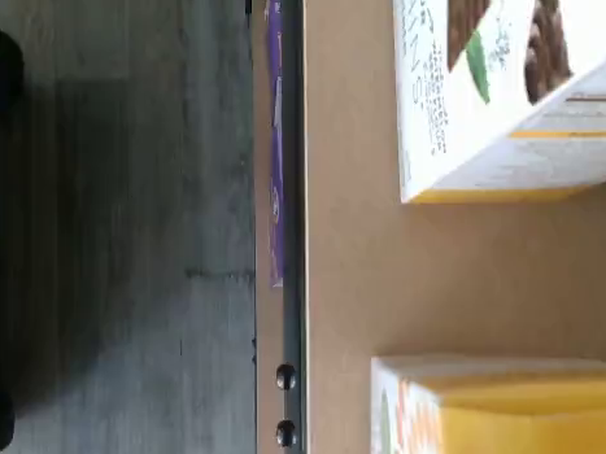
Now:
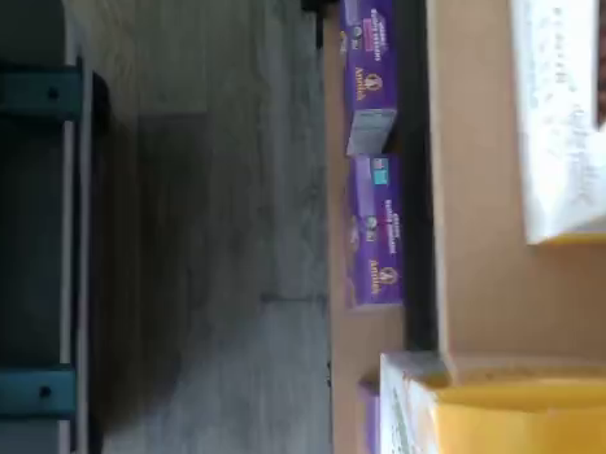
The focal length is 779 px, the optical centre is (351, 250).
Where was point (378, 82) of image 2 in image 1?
hidden
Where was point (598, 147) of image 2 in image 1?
[450, 90]
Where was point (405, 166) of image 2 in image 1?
[286, 123]
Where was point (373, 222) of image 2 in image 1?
hidden
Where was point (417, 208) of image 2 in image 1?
[294, 166]
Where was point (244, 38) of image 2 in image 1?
[170, 2]
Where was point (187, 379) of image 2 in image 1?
[107, 356]
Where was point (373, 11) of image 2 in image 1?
out of view
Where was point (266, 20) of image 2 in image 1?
out of view
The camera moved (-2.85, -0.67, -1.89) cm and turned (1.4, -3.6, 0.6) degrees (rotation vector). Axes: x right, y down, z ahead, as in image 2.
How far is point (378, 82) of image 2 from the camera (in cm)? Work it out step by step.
Match in image 1: hidden, so can't triangulate
Depth by eye ≈ 73.5 cm
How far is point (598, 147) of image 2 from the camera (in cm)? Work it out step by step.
Match in image 1: (450, 90)
Lens distortion: small
With the camera's turn undone = (450, 90) rotated by (-1.4, 3.6, -0.6) degrees = (498, 107)
Parallax in x = 498 - 598 = -100 px
Pixels from centre = 498 - 351 = 147 px
Depth = (focal length * move right - pixels from centre * move ahead) / parallax = (779 * (-2.85) - 147 * (-1.89)) / (-100) = (-2220.15 - (-277.83)) / (-100) = -1942.32 / (-100) = 19.4 cm
